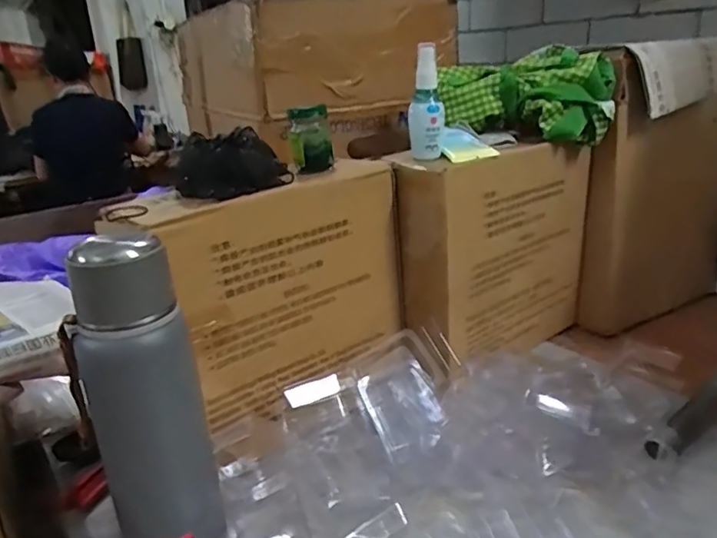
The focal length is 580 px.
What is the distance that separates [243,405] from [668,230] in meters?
0.639

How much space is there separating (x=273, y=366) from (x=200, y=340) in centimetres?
9.1

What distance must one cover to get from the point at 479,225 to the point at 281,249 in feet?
0.758

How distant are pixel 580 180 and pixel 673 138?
139 mm

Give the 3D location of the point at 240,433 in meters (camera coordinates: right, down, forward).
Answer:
(-0.118, 0.165, 0.583)

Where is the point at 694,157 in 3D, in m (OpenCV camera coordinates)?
(0.464, -0.154, 0.804)

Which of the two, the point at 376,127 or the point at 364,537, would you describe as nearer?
the point at 364,537

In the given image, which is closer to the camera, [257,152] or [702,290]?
[257,152]

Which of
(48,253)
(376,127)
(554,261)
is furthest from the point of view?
(48,253)

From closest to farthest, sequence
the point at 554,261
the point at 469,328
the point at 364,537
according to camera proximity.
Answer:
the point at 364,537
the point at 469,328
the point at 554,261

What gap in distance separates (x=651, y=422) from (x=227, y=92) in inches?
31.52

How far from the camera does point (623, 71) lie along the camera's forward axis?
2.365ft

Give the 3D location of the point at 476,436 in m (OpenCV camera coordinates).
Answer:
(0.116, 0.165, 0.572)

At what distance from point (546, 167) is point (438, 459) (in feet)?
1.226

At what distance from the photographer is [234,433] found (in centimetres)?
57.9

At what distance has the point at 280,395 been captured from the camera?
0.611 meters

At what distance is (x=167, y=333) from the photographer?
0.423m

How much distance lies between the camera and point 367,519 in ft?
1.679

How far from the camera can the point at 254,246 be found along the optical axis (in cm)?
54.9

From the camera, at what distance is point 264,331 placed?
22.88 inches

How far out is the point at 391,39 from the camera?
0.830 metres

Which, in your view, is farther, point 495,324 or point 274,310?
point 495,324

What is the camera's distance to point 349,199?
0.607 metres
